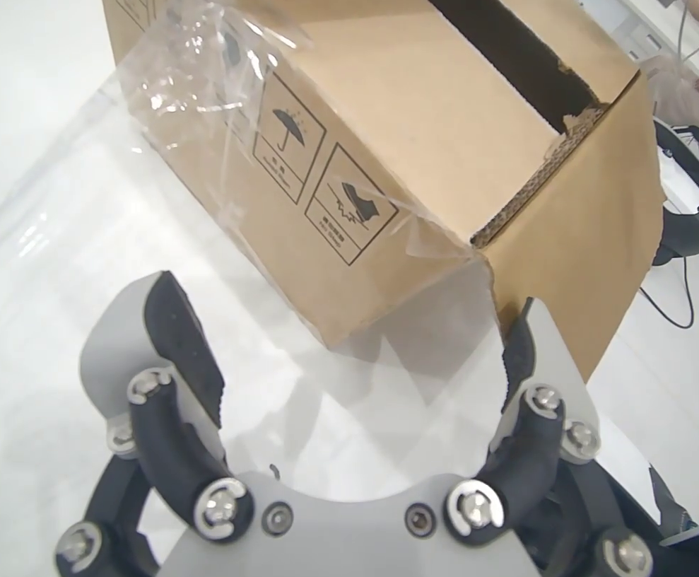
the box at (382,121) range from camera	11.9 centimeters
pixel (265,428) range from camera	21.6 centimeters
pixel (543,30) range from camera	20.6 centimeters
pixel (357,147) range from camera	11.4 centimeters
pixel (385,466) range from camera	23.4 centimeters
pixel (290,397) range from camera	22.9 centimeters
